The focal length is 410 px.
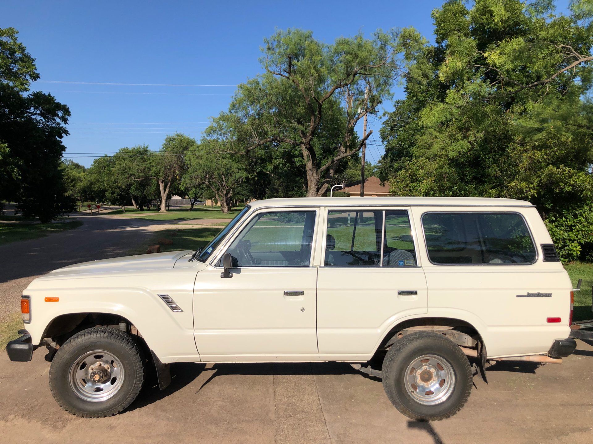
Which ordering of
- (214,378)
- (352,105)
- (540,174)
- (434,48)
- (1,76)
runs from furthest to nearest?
(352,105) > (434,48) > (1,76) > (540,174) > (214,378)

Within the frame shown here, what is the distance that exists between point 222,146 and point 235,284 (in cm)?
3070

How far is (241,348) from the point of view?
3754 mm

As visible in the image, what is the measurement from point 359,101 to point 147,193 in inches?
1949

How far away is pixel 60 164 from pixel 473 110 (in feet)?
82.8

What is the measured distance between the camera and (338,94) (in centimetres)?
2778

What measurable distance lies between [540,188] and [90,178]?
69.4m

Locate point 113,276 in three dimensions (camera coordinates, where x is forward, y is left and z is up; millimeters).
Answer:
(3760, 1668, -500)

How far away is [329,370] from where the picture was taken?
4.83m

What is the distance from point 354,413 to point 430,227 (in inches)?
74.9

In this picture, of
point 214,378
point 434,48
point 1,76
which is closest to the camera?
point 214,378

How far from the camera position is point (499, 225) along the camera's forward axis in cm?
395

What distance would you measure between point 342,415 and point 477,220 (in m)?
2.26

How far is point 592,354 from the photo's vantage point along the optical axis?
17.5ft

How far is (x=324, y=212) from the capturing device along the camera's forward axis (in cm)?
395

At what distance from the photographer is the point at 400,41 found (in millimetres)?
24156

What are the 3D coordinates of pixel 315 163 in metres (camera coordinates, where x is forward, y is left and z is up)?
(28.45, -1.33, 4.06)

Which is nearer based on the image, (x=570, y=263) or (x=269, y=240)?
(x=269, y=240)

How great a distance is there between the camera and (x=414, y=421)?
12.3 ft

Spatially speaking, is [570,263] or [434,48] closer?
[570,263]

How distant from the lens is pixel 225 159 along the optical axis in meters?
48.1

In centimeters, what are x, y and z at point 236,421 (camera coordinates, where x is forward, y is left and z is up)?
(375, 55, -182)

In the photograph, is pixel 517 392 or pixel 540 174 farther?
pixel 540 174
